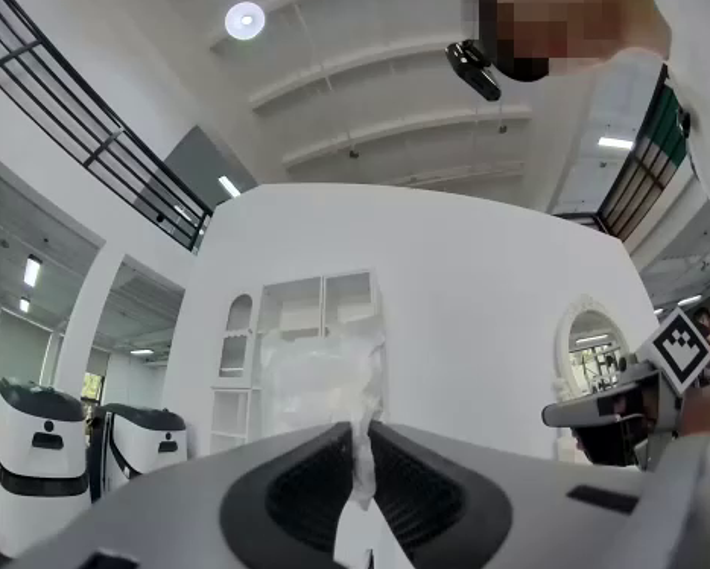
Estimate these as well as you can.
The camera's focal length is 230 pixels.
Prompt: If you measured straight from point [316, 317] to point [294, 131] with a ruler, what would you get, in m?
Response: 4.58 metres.

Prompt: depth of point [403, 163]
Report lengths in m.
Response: 4.92 metres.

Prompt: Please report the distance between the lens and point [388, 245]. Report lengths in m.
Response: 1.65 metres.

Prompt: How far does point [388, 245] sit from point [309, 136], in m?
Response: 4.21 metres.

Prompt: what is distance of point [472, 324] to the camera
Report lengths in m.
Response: 1.21 metres.

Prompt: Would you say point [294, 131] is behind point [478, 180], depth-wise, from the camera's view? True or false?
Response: False.

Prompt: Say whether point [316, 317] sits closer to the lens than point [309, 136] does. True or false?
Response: True.

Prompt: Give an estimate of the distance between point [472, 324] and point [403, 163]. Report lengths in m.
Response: 4.77 metres.

